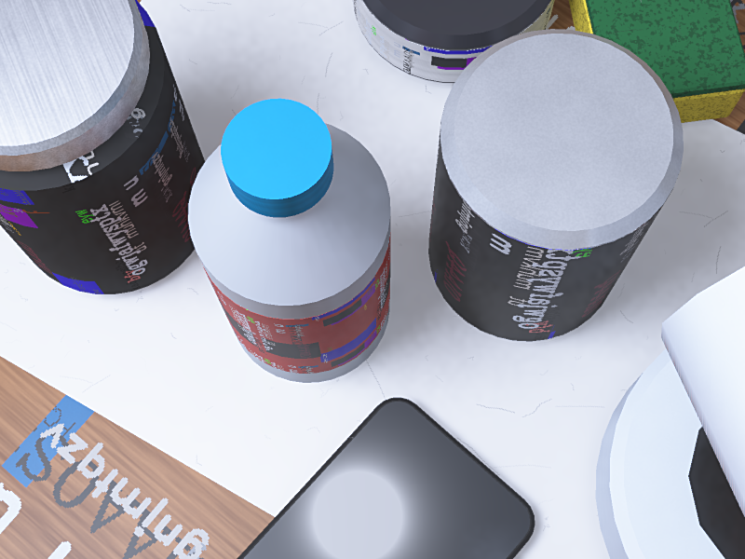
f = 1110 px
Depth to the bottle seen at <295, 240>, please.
317 millimetres

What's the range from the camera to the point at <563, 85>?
341 millimetres

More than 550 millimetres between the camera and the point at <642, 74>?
No

